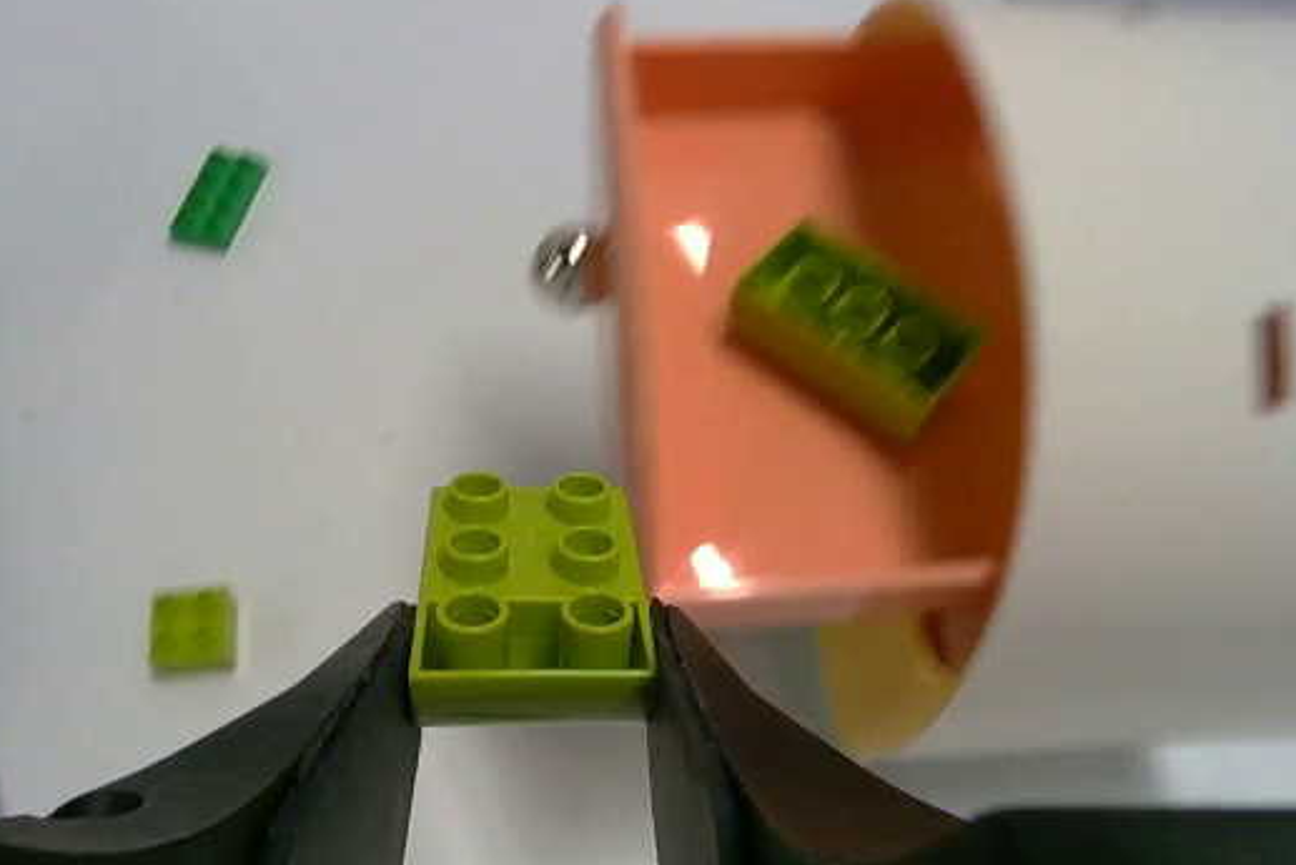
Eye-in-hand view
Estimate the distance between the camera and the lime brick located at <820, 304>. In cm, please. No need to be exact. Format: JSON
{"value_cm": 27}

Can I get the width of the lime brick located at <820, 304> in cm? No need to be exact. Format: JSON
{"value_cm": 4}

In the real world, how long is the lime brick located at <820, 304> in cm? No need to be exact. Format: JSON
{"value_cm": 6}

